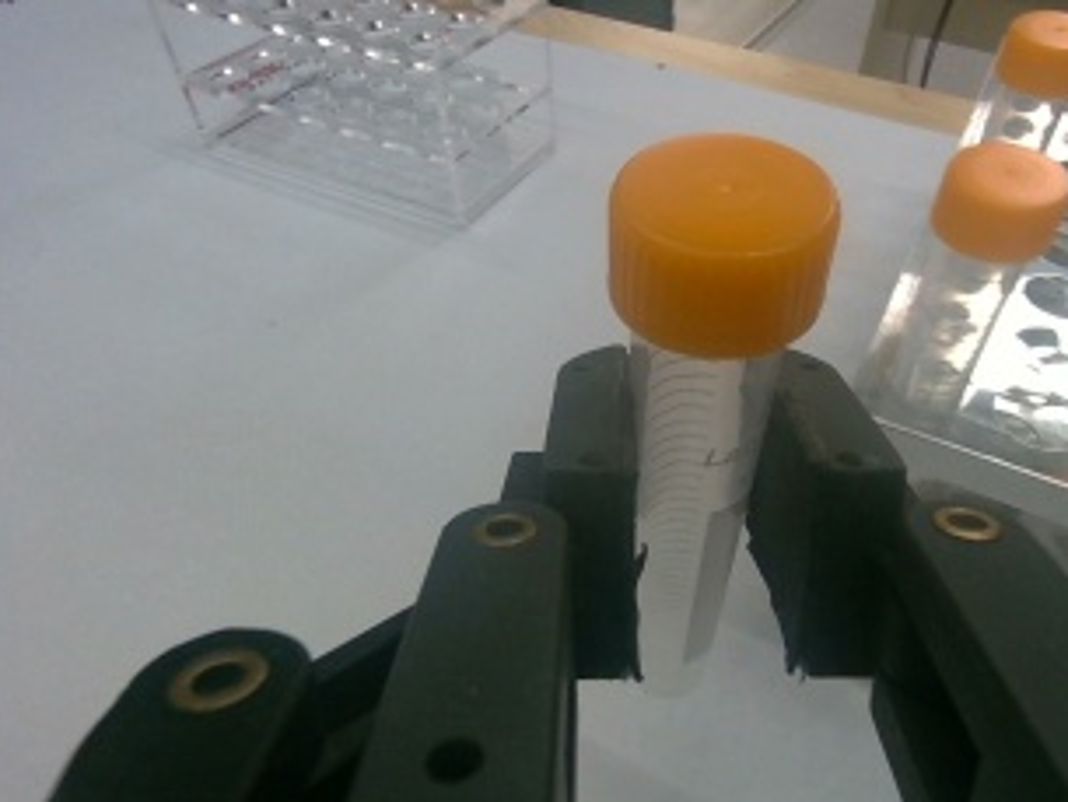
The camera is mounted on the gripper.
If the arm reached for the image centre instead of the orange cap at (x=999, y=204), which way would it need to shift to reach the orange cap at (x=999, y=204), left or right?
right
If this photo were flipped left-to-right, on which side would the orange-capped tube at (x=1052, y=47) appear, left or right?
left
